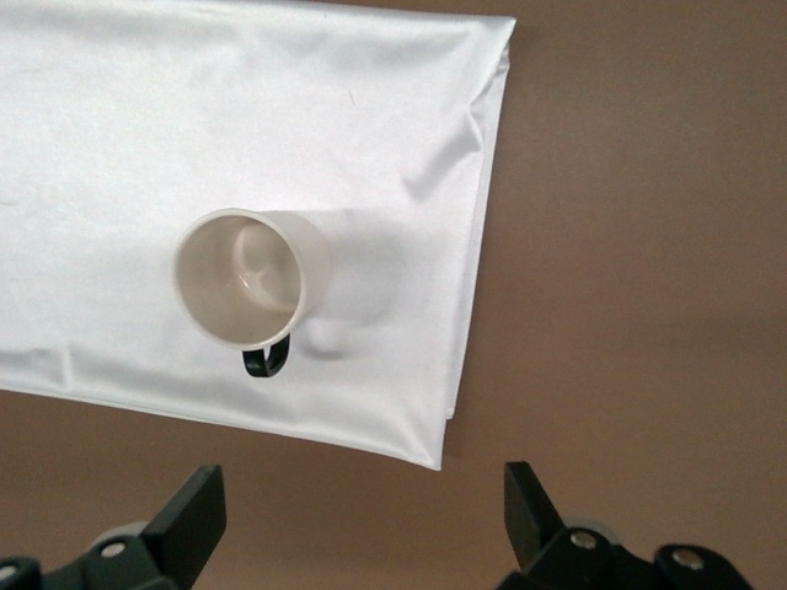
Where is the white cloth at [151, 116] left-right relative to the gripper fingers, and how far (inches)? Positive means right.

-7.3

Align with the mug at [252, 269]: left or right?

left

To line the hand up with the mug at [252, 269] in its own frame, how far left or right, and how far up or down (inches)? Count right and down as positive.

-4.2, -2.2

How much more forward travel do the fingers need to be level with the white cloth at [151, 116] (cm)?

24.3

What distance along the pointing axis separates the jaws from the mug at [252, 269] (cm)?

24.4

